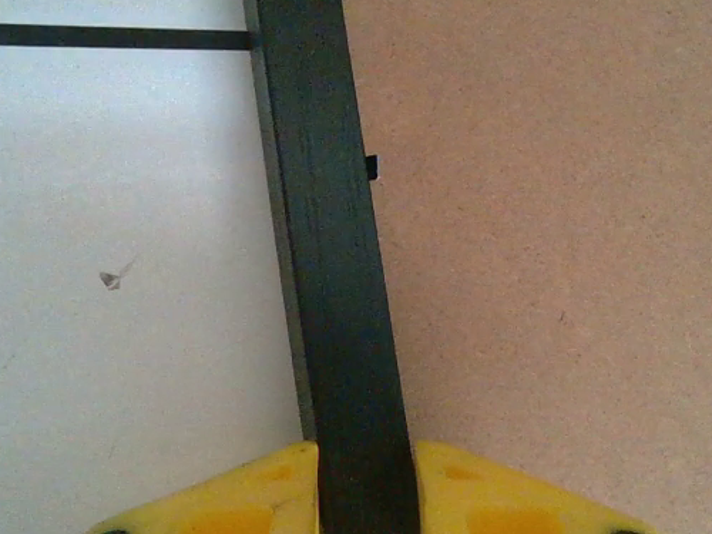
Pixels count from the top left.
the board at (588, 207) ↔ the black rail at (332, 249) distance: 0.064 m
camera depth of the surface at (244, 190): 0.104 m
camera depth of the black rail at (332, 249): 0.093 m
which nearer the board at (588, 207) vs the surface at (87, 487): the surface at (87, 487)
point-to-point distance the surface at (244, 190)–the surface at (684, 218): 0.101 m
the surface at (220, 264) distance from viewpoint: 0.101 m
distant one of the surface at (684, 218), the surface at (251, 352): the surface at (684, 218)
